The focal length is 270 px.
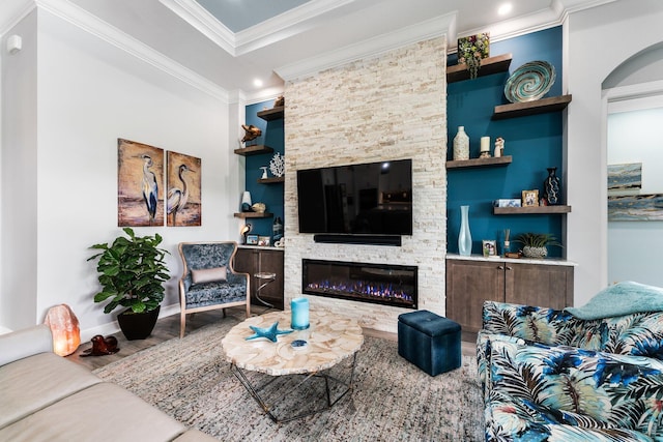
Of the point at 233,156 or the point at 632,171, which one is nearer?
the point at 632,171

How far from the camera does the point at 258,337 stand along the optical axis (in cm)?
189

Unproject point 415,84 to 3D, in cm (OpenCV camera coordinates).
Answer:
(98, -158, 315)

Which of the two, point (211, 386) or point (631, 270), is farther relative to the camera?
point (631, 270)

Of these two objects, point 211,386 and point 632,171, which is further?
point 632,171

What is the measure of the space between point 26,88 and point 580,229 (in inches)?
222

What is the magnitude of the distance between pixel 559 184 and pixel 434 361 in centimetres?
228

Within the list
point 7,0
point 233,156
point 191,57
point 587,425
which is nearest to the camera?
point 587,425

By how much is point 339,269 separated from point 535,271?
6.89 feet

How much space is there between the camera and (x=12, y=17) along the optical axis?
9.04ft

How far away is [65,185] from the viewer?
9.13 ft

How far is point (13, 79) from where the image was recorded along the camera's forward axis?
9.33 feet

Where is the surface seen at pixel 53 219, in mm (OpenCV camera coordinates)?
(-2743, -10, 2689)

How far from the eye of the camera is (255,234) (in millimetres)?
4629

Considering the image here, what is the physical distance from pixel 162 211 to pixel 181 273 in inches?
37.0

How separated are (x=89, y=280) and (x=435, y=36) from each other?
4.62 m

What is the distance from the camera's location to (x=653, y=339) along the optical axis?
1163mm

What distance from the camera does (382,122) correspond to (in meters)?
3.32

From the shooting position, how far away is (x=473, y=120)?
3188 millimetres

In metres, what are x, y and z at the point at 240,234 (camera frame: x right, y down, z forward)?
(-1.55, 0.23, 4.65)

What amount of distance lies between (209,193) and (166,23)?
2.20m

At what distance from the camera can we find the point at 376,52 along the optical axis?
3328 mm

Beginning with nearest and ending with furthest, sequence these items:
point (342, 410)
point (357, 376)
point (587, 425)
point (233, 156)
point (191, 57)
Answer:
point (587, 425) < point (342, 410) < point (357, 376) < point (191, 57) < point (233, 156)
